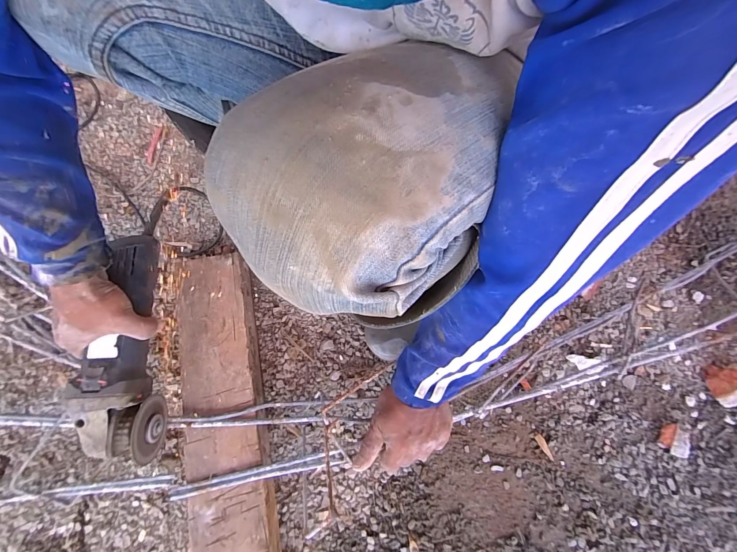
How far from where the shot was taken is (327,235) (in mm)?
143

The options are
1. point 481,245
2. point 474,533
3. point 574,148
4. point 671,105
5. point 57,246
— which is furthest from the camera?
point 474,533

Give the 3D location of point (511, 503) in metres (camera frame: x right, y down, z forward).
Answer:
(0.202, 0.322, 0.465)

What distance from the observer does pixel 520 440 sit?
1.590 ft

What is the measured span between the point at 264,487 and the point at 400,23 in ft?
1.63

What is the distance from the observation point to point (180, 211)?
578 mm

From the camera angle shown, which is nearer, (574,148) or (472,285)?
(574,148)

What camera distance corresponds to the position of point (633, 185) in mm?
148

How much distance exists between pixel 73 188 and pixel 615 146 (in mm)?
439

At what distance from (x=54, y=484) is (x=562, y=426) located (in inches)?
28.76

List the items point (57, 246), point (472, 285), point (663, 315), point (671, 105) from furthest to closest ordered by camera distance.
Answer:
point (663, 315)
point (57, 246)
point (472, 285)
point (671, 105)

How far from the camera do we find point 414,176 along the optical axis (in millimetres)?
153

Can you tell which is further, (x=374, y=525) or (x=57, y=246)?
(x=374, y=525)

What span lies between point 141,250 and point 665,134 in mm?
505

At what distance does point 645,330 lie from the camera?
54.4cm

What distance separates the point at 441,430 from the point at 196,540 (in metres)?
0.33

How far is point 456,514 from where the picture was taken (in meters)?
0.46

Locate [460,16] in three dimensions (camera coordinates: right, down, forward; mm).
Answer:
(47, -133, 168)

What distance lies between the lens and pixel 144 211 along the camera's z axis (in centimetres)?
57.6

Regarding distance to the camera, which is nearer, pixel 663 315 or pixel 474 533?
pixel 474 533

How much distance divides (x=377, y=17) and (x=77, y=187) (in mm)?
328

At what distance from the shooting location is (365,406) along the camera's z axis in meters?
0.50

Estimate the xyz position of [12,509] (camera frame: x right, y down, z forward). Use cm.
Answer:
(-48.5, 31.9, 44.7)
